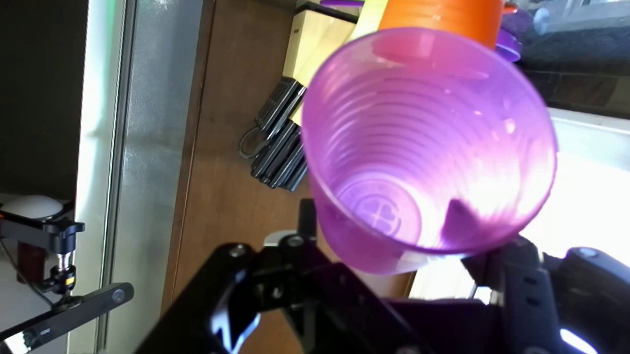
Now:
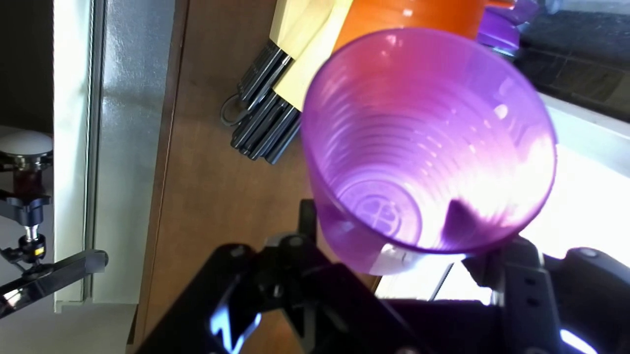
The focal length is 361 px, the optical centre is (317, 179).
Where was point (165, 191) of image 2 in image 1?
[184, 228]
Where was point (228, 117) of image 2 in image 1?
[246, 150]
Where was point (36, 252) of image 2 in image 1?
[67, 282]
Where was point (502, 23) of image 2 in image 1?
[505, 34]
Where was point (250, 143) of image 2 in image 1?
[270, 171]
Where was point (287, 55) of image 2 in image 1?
[303, 86]
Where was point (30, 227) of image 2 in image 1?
[63, 255]
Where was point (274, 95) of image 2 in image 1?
[292, 124]
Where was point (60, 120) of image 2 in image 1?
[85, 163]
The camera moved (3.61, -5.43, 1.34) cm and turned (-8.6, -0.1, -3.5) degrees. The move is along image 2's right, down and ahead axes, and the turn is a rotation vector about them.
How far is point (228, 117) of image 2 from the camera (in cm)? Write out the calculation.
Match in image 1: (246, 150)
Lens distortion: small
Without the rotation = (246, 150) rotated by (8.6, 0.1, 3.5) degrees = (249, 90)
Parallax in y = 90 - 117 = -27 px
Pixels from centre = 90 - 179 = -89 px
Depth = (focal length * move down - pixels from centre * move ahead) / parallax = (361 * (-5.43) - (-89) * 1.34) / (-27) = (-1960.23 - (-119.26)) / (-27) = -1840.97 / (-27) = 68.2 cm
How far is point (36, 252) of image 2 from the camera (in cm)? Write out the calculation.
Match in image 1: (67, 282)
Lens distortion: small
Without the rotation = (67, 282) rotated by (8.6, 0.1, 3.5) degrees = (71, 211)
Parallax in y = 211 - 252 = -41 px
Pixels from centre = 211 - 179 = 32 px
Depth = (focal length * move down - pixels from centre * move ahead) / parallax = (361 * (-5.43) - 32 * 1.34) / (-41) = (-1960.23 - 42.88) / (-41) = -2003.11 / (-41) = 48.9 cm
